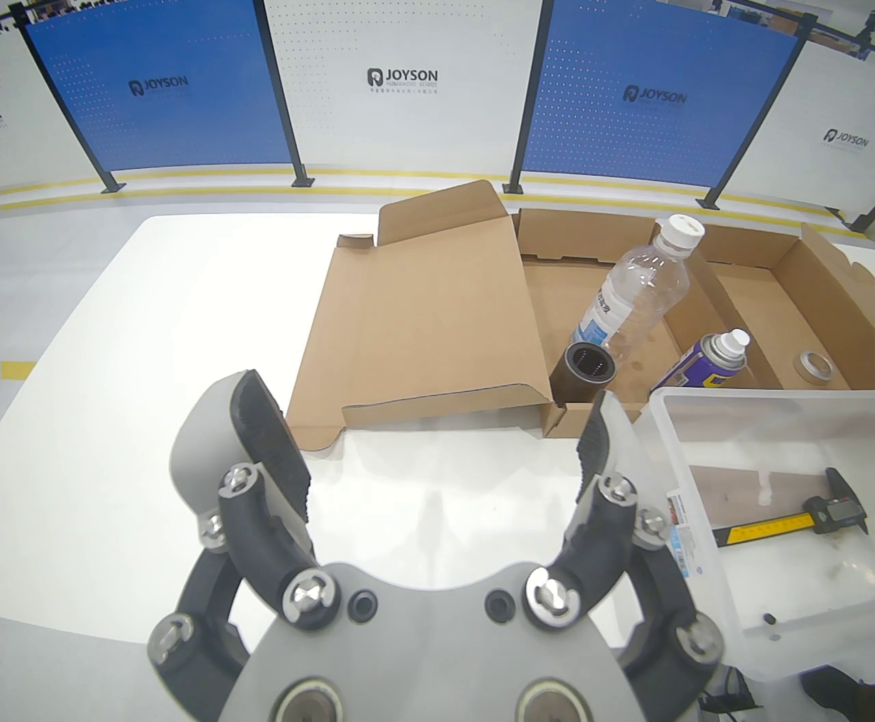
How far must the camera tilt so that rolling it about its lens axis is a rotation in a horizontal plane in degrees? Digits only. 36
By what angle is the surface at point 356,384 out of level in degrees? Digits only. 15
